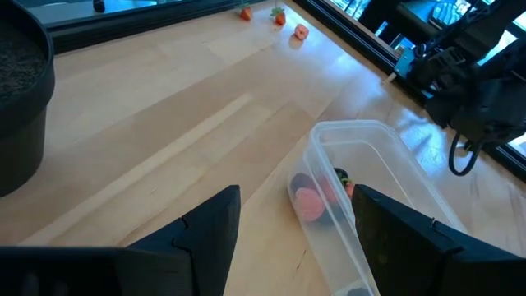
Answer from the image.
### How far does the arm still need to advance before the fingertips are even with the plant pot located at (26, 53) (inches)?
approximately 3.1 inches

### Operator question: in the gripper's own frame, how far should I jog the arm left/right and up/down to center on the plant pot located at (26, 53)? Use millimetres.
left 159 millimetres / up 57 millimetres

